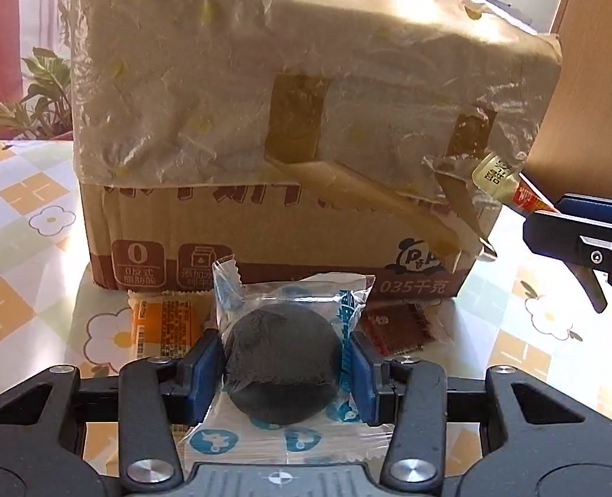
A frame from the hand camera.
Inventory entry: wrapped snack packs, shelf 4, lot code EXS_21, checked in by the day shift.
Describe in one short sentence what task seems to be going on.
A gripper seems to be picking up or moving a wrapped, dark round item beside a cardboard box.

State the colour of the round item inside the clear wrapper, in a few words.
Dark grey or black.

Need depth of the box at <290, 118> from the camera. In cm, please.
22.7 cm

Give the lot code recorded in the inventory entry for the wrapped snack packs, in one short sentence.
The lot code is EXS_21.

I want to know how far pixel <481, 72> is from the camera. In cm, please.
22.6 cm

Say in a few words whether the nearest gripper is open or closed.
Partly open, around a wrapped item.

